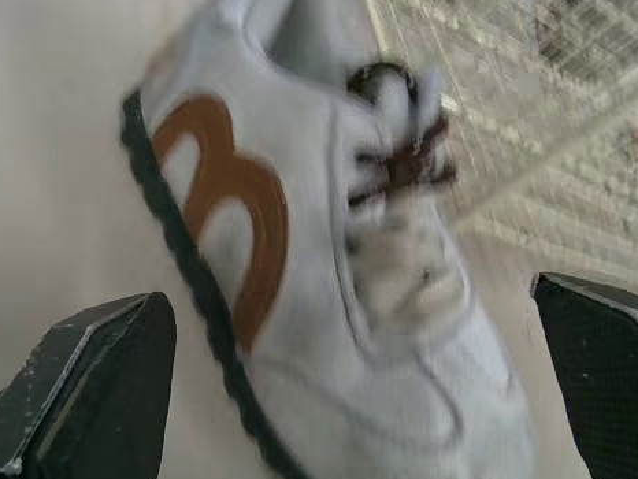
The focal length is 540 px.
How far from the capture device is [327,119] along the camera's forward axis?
13.9cm

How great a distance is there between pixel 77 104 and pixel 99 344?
4.02 inches

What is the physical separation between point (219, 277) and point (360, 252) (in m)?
0.04

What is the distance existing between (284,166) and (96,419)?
88 millimetres

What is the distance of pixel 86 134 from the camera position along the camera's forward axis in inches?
5.77

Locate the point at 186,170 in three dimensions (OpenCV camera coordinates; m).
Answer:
(-0.036, -0.019, 0.149)

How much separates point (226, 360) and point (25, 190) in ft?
0.21

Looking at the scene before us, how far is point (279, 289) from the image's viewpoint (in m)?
0.13

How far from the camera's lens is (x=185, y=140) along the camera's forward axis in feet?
0.49

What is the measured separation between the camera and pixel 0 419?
0.06 meters

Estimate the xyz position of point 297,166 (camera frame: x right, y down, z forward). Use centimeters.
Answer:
(-0.5, -1.8, 13.8)

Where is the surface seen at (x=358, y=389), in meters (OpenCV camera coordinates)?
(0.009, 0.036, 0.130)

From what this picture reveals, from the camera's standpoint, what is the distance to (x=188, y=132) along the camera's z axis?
5.94 inches

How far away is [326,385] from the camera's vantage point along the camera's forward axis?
12.9cm

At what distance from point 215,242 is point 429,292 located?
56 millimetres

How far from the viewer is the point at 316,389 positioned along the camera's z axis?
0.425 feet

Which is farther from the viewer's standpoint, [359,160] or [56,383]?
[359,160]

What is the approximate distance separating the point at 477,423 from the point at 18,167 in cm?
13.1

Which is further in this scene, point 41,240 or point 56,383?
point 41,240

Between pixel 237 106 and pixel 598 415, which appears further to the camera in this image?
pixel 237 106

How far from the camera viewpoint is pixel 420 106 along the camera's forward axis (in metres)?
0.15
